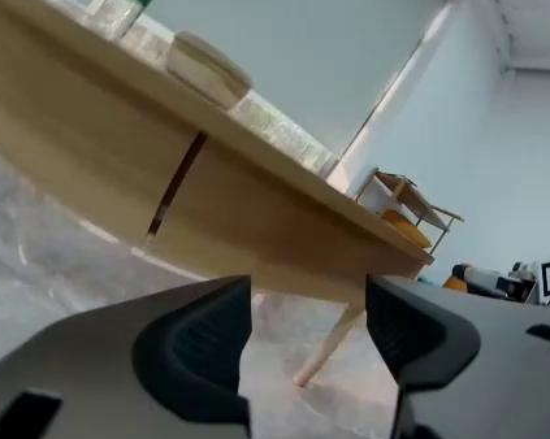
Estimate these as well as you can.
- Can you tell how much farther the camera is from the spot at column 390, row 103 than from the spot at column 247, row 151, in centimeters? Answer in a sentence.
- Measured from the camera, the spot at column 390, row 103 sits behind the spot at column 247, row 151 by 93 cm.
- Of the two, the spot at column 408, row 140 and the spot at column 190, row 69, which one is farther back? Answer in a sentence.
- Of the spot at column 408, row 140 and the spot at column 190, row 69, the one with the larger depth is the spot at column 408, row 140.
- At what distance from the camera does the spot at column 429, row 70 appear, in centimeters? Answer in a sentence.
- Measured from the camera, the spot at column 429, row 70 is 84 cm away.
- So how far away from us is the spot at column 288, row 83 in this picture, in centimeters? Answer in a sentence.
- The camera sees the spot at column 288, row 83 at a depth of 100 cm.
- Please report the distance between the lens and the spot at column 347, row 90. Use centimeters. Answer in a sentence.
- The z-distance from the camera to the spot at column 347, row 90 is 107 cm.
